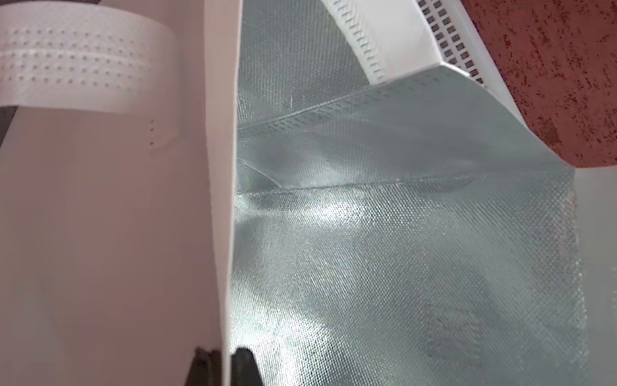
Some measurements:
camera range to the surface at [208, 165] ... 9 centimeters
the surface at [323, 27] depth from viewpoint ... 16 centimeters
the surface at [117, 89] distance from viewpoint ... 9 centimeters
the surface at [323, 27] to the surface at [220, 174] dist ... 9 centimeters
